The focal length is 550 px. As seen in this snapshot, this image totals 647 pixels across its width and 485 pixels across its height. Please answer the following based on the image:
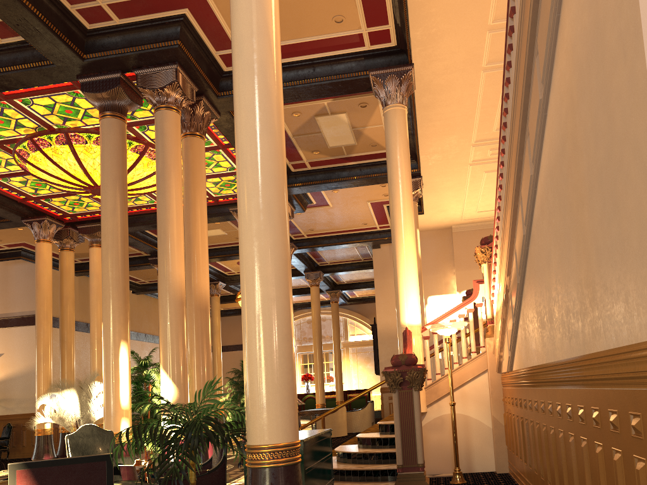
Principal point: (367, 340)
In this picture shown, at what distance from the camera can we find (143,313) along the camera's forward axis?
75.5ft

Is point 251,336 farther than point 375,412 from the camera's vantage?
No

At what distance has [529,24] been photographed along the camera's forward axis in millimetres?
3848

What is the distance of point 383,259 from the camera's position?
18031 millimetres

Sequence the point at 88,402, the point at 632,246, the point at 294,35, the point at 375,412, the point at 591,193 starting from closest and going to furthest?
the point at 632,246 → the point at 591,193 → the point at 294,35 → the point at 88,402 → the point at 375,412

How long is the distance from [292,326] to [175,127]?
536 cm

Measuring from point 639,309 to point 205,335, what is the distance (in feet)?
22.5

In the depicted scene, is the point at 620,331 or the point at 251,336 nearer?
the point at 620,331

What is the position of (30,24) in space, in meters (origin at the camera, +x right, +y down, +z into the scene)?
(-4.10, -3.79, 6.60)

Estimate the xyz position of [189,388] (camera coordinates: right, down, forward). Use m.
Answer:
(-2.63, 0.72, 8.16)

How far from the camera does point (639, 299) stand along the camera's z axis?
2.35 metres

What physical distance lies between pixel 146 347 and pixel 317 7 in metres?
18.7

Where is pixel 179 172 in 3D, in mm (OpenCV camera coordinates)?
(-2647, -2344, 7678)

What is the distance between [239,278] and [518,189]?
17863 mm

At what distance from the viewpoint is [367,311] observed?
2935 cm

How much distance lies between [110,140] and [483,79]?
19.5 feet

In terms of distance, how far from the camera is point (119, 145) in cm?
777

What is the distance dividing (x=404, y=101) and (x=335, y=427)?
957 cm

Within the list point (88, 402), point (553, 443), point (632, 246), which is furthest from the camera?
point (88, 402)

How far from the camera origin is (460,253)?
17.5 metres

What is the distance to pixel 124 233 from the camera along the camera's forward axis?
7684mm

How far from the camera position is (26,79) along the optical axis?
7.65 m
